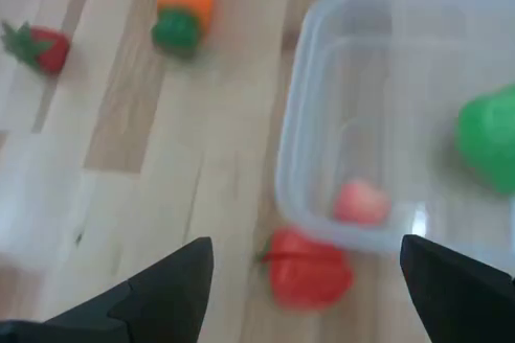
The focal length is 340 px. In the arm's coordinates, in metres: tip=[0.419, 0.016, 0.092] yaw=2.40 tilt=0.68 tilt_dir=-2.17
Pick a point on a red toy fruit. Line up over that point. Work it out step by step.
Red toy fruit: pixel (310, 268)
Where the gripper would land: (310, 267)
Error right in the picture ≈ -0.001 m
Error up in the picture ≈ -0.001 m
Picture right, in the arm's axes = (cos(yaw), sin(yaw)) = (cos(2.40), sin(2.40)) = (-0.737, 0.675)
Picture up, in the arm's axes = (-sin(yaw), cos(yaw)) = (-0.675, -0.737)
Move = error right × picture right + error up × picture up = -0.001 × (-0.737, 0.675) + (-0.001) × (-0.675, -0.737) = (0.001, 0.000) m
Target = tip + move = (0.419, 0.016) + (0.001, 0.000) = (0.420, 0.016) m
Length of the move = √(0.001² + 0.000²) = 0.001 m
Lined up already (within 0.02 m)? 0.001 < 0.02, so yes
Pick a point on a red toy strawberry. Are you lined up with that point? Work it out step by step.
Red toy strawberry: pixel (38, 45)
Where the gripper would land: (310, 267)
Error right in the picture ≈ -0.199 m
Error up in the picture ≈ 0.164 m
Picture right, in the arm's axes = (cos(yaw), sin(yaw)) = (cos(2.40), sin(2.40)) = (-0.737, 0.675)
Picture up, in the arm's axes = (-sin(yaw), cos(yaw)) = (-0.675, -0.737)
Move = error right × picture right + error up × picture up = -0.199 × (-0.737, 0.675) + 0.164 × (-0.675, -0.737) = (0.036, -0.255) m
Target = tip + move = (0.419, 0.016) + (0.036, -0.255) = (0.455, -0.239) m
Length of the move = √(0.036² + (-0.255)²) = 0.258 m
Lined up (within 0.02 m)? 0.258 ≥ 0.02, so no
